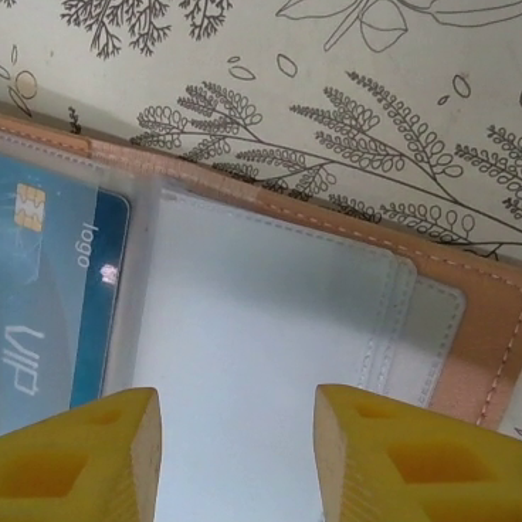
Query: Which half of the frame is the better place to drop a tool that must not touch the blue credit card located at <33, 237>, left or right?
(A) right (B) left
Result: A
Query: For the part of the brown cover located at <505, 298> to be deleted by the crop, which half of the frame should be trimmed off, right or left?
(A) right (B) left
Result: A
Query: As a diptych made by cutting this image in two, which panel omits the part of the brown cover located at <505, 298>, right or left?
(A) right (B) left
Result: B
